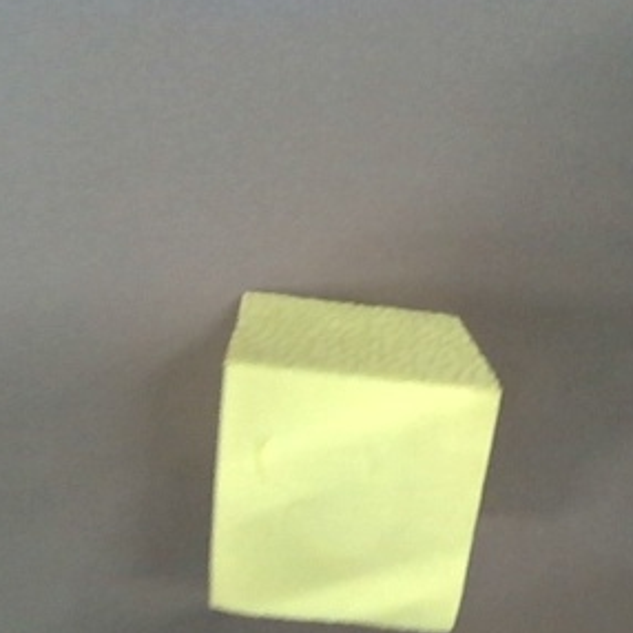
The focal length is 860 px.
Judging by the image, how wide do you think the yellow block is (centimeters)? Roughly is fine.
6 centimetres
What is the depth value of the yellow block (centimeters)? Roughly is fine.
19 centimetres
